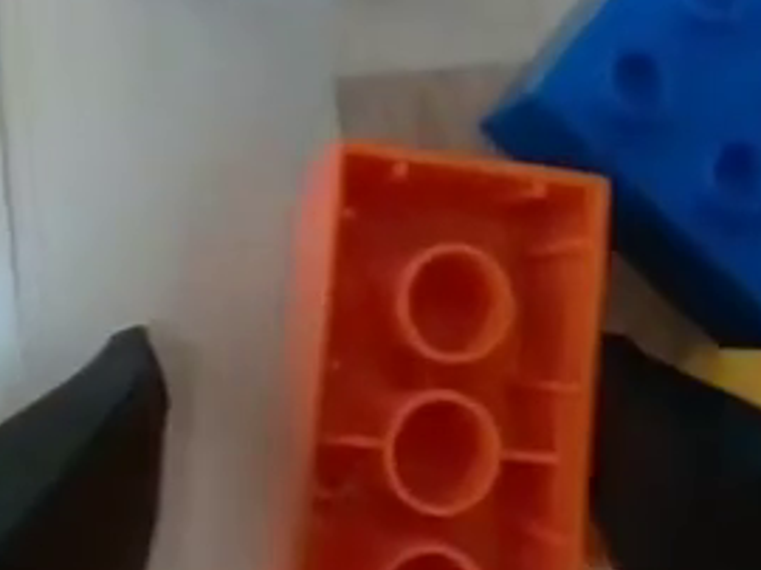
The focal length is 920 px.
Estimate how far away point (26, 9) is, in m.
0.116
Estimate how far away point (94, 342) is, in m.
0.113
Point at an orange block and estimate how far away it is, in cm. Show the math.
Location: (452, 244)
Edges: (304, 432), (588, 454)
Size in pixels = √((588 − 304)² + (454 − 432)²) = 285 px
Physical size ≈ 2.9 cm
Depth = focal length × physical size ÷ size in pixels = 920 × 2.9 ÷ 285 = 9.4 cm
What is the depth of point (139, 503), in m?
0.091
